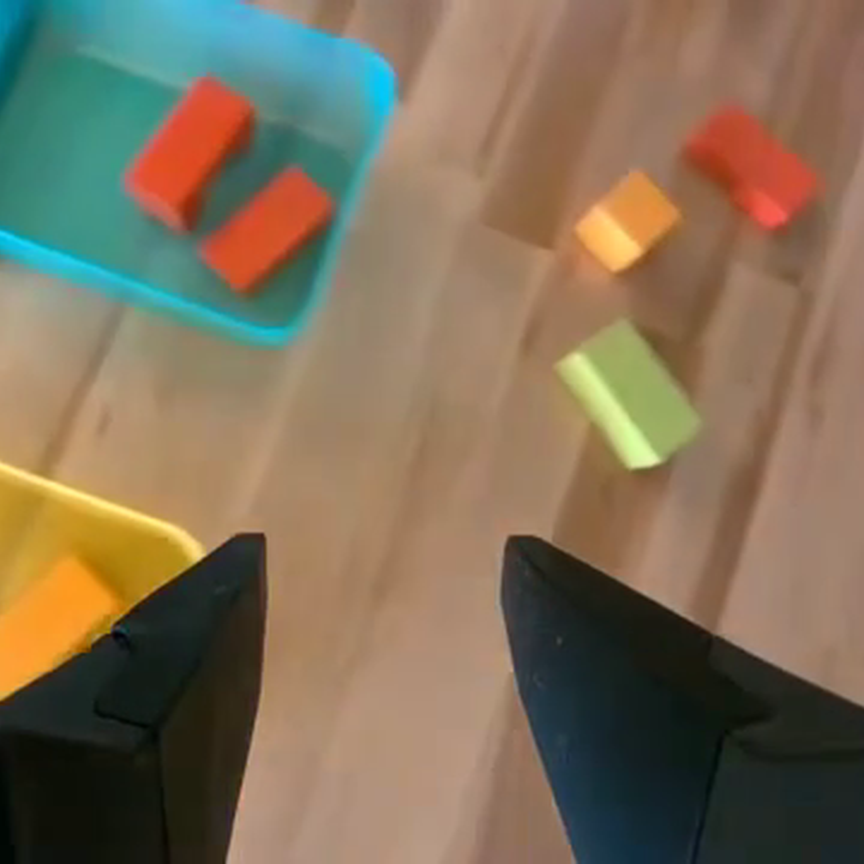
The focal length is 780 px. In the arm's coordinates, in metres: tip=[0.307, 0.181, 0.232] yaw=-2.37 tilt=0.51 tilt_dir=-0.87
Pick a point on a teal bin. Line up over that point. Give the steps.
Teal bin: pixel (42, 82)
Spot straight below the gripper: (332, 570)
Gap right in the picture ≈ -0.138 m
Gap up in the picture ≈ 0.230 m
Picture right, in the arm's axes = (cos(yaw), sin(yaw)) = (cos(-2.37), sin(-2.37)) = (-0.717, -0.697)
Picture up, in the arm's axes = (-sin(yaw), cos(yaw)) = (0.697, -0.717)
Move = gap right · picture right + gap up · picture up = -0.138 · (-0.717, -0.697) + 0.230 · (0.697, -0.717) = (0.259, -0.069) m
New position = tip + move = (0.307, 0.181) + (0.259, -0.069) = (0.566, 0.112) m
Distance to move = √(0.259² + (-0.069)²) = 0.268 m
Already lined up (within 0.02 m)? 0.268 ≥ 0.02, so no
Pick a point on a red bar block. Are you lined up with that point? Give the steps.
Red bar block: pixel (735, 152)
Spot straight below the gripper: (332, 570)
Gap right in the picture ≈ 0.197 m
Gap up in the picture ≈ 0.198 m
Picture right, in the arm's axes = (cos(yaw), sin(yaw)) = (cos(-2.37), sin(-2.37)) = (-0.717, -0.697)
Picture up, in the arm's axes = (-sin(yaw), cos(yaw)) = (0.697, -0.717)
Move = gap right · picture right + gap up · picture up = 0.197 · (-0.717, -0.697) + 0.198 · (0.697, -0.717) = (-0.003, -0.279) m
New position = tip + move = (0.307, 0.181) + (-0.003, -0.279) = (0.304, -0.098) m
Distance to move = √((-0.003)² + (-0.279)²) = 0.279 m
Lined up (within 0.02 m)? 0.279 ≥ 0.02, so no
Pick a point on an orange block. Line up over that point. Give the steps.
Orange block: pixel (202, 135)
Spot straight below the gripper: (332, 570)
Gap right in the picture ≈ -0.057 m
Gap up in the picture ≈ 0.187 m
Picture right, in the arm's axes = (cos(yaw), sin(yaw)) = (cos(-2.37), sin(-2.37)) = (-0.717, -0.697)
Picture up, in the arm's axes = (-sin(yaw), cos(yaw)) = (0.697, -0.717)
Move = gap right · picture right + gap up · picture up = -0.057 · (-0.717, -0.697) + 0.187 · (0.697, -0.717) = (0.171, -0.094) m
New position = tip + move = (0.307, 0.181) + (0.171, -0.094) = (0.478, 0.087) m
Distance to move = √(0.171² + (-0.094)²) = 0.195 m
Already lined up (within 0.02 m)? 0.195 ≥ 0.02, so no
